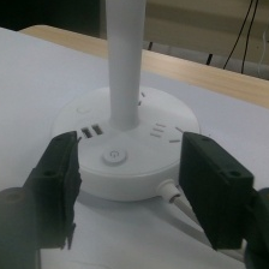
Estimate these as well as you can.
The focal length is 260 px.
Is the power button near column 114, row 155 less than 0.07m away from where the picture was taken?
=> no
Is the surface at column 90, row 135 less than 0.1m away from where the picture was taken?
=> no
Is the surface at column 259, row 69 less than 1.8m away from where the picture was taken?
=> yes
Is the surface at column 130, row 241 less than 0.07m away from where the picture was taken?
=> no
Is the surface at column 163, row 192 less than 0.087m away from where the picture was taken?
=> no
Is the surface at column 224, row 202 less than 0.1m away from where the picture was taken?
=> yes
